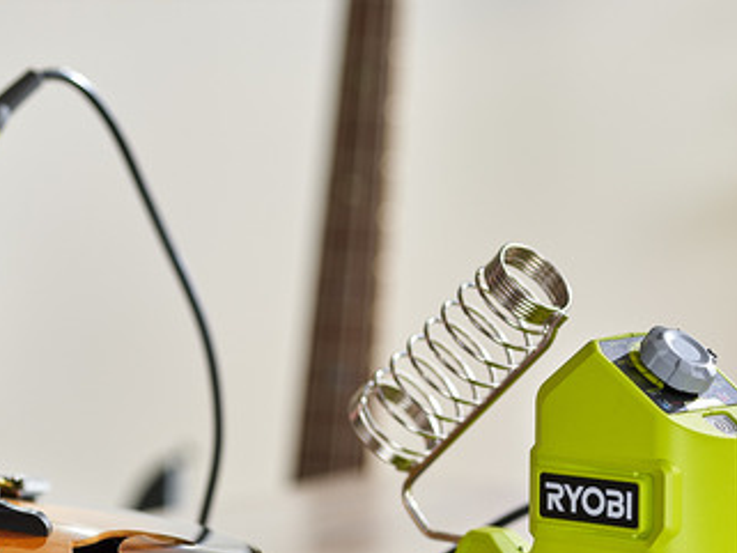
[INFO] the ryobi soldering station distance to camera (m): 0.910
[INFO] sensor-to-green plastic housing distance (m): 0.900
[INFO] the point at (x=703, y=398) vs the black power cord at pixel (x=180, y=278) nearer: point at (x=703, y=398)
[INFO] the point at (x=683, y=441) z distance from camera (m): 0.891
